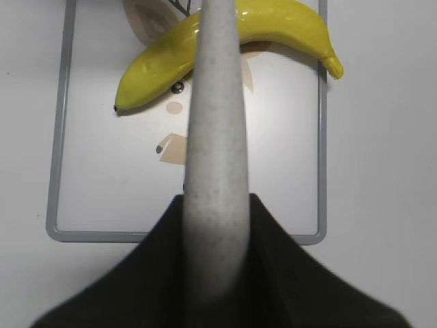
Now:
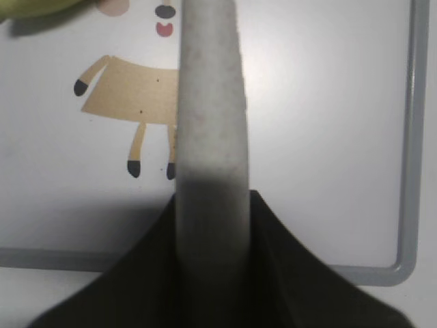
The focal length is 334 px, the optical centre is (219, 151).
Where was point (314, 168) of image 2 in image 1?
[274, 186]
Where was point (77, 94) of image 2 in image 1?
[157, 152]
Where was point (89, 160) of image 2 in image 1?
[163, 185]
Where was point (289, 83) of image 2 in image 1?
[260, 145]
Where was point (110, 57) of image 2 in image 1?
[174, 134]
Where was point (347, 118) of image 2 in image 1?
[289, 161]
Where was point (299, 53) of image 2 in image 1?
[265, 131]
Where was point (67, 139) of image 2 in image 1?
[152, 175]
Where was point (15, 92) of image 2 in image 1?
[125, 152]
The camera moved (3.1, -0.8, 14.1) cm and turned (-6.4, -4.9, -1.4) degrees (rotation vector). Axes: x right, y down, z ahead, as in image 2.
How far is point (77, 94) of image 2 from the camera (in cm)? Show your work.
Same point in image 1: (157, 152)
Lens distortion: small
With the camera's turn undone = (157, 152) rotated by (6.4, 4.9, 1.4) degrees = (186, 114)
Parallax in x = 186 - 77 = 109 px
Pixels from centre = 186 - 219 = -33 px
Depth = (focal length * move right - pixels from centre * move ahead) / parallax = (334 * 3.1 - (-33) * 14.1) / 109 = (1035.4 - (-465.3)) / 109 = 1500.7 / 109 = 13.8 cm
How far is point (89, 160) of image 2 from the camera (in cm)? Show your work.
Same point in image 1: (163, 185)
Lens distortion: small
With the camera's turn undone = (163, 185) rotated by (6.4, 4.9, 1.4) degrees = (192, 146)
Parallax in x = 192 - 89 = 103 px
Pixels from centre = 192 - 219 = -27 px
Depth = (focal length * move right - pixels from centre * move ahead) / parallax = (334 * 3.1 - (-27) * 14.1) / 103 = (1035.4 - (-380.7)) / 103 = 1416.1 / 103 = 13.7 cm
